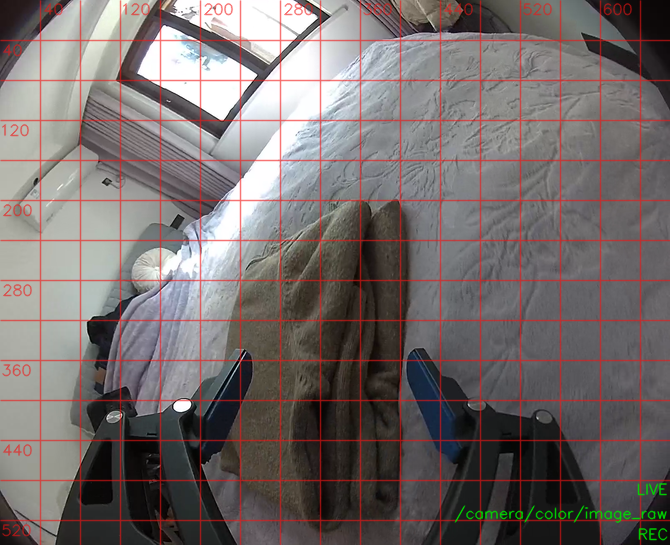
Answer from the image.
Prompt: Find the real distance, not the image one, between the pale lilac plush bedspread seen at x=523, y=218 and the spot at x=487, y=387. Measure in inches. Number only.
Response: 3.3

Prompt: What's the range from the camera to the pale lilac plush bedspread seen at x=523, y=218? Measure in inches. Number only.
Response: 3.9

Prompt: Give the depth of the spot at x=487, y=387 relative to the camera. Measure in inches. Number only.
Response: 3.6

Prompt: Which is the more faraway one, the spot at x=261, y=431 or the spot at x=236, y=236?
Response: spot at x=236, y=236

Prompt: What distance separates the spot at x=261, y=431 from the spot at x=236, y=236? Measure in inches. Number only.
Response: 28.1

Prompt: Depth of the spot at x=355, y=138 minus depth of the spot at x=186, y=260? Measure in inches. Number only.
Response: -39.0

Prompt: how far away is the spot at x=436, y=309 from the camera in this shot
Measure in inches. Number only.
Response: 5.3

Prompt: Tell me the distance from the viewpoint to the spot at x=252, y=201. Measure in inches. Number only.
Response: 32.8

